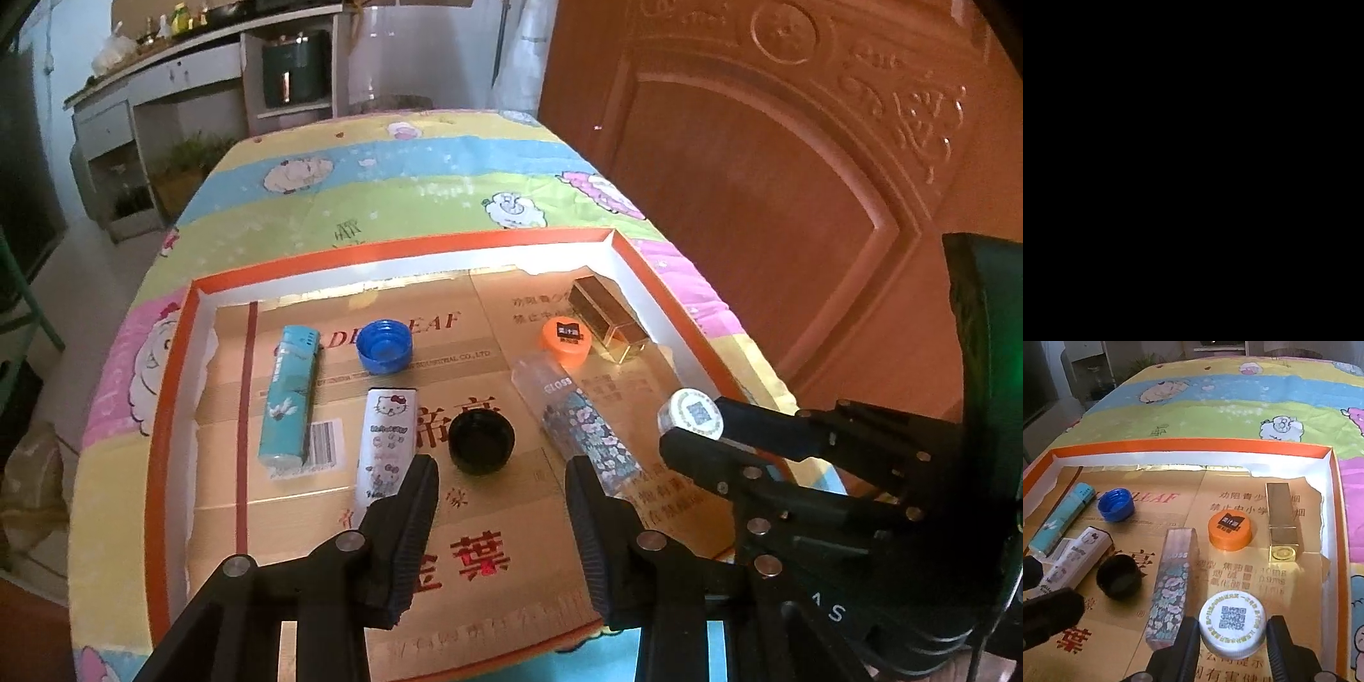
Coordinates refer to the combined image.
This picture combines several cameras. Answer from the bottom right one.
To pick up the white cap at column 1233, row 623, how wide is it across? Report lengths in millimeters. -> 27
From the camera's point of view, which is nearer: the white cap at column 1233, row 623 or the orange-rimmed tray at column 1341, row 561? -> white cap
Looking at this photo, what's the depth of the floral tube at column 1170, row 589? Report lengths in millimeters. -> 155
